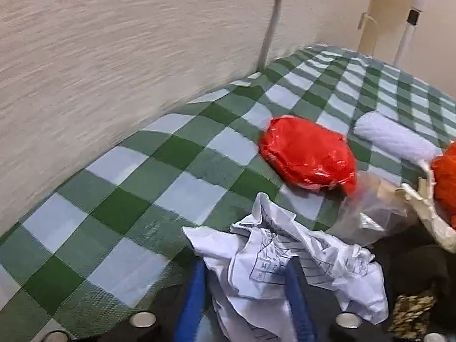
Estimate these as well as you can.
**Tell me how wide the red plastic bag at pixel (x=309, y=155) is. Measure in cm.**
About 7.4 cm.

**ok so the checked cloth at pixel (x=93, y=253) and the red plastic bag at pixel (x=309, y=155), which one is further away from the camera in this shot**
The red plastic bag.

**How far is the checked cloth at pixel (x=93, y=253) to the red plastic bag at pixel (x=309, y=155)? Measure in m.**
About 0.151 m.

